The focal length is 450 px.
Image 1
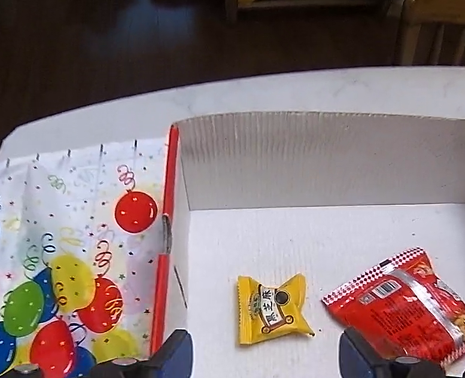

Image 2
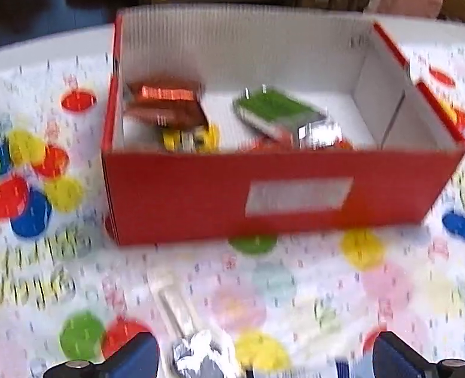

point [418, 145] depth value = 39.6 centimetres.
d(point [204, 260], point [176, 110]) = 14.6 centimetres.
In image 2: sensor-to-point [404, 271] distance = 36.7 centimetres.
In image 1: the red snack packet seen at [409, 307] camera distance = 31.1 centimetres.
